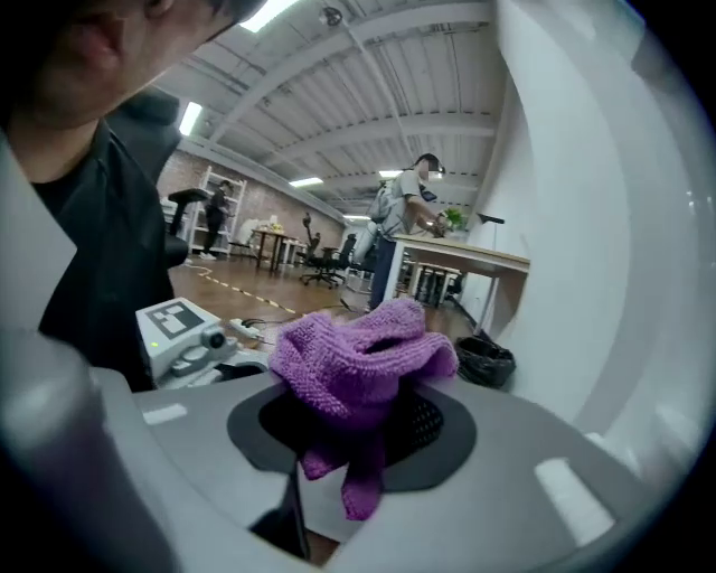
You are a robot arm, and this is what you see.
Prompt: Please estimate how far the spot at pixel 245,414 lies from the spot at pixel 273,368. (in inches)
Response: 1.2 in.

Prompt: What's the distance from my viewpoint to the spot at pixel 273,368? (in inches)
Response: 3.1 in.

Prompt: In this picture, how far from the camera is the spot at pixel 239,388? (in inches)
Response: 2.4 in.

Prompt: Estimate depth: the spot at pixel 245,414. (in inches)
Response: 1.9 in.

